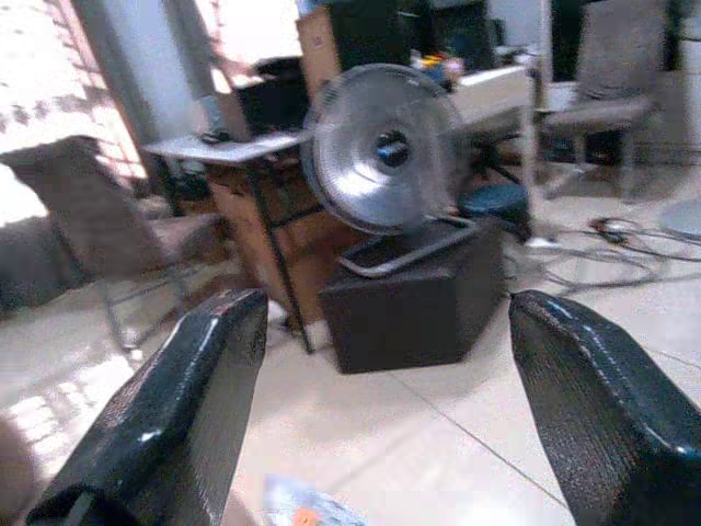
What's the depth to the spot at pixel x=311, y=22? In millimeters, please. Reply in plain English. In this image, the depth of the spot at pixel x=311, y=22 is roughly 1259 mm.
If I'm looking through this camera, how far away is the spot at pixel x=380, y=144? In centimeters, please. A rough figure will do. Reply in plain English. From the viewpoint of this photo, the spot at pixel x=380, y=144 is 113 cm away.
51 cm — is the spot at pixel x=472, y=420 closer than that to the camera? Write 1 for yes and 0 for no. 0
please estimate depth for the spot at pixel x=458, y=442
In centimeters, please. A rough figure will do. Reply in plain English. The spot at pixel x=458, y=442 sits 101 cm from the camera.
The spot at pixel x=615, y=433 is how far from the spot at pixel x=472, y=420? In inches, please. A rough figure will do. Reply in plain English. A string stretched from the spot at pixel x=472, y=420 to the spot at pixel x=615, y=433 would measure 42 in.
